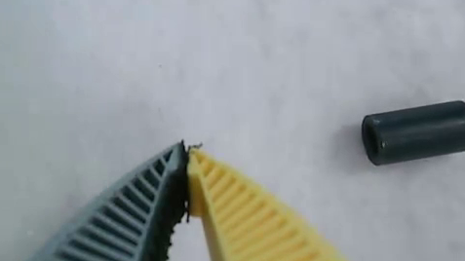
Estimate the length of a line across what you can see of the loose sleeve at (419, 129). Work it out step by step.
True span ≈ 1.8 cm
Edge pixels: (416, 107), (424, 158)
Apparent span = √((424 − 416)² + (158 − 107)²) = 52 px
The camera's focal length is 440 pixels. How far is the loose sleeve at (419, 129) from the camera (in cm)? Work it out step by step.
Distance = focal length × true span / apparent span = 440 × 1.8 / 52 = 15.2 cm
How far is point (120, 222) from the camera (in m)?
0.095
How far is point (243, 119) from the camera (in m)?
0.171
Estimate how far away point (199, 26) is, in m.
0.183
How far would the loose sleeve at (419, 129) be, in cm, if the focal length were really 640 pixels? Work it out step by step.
Distance = focal length × true span / apparent span = 640 × 1.8 / 52 = 22.2 cm
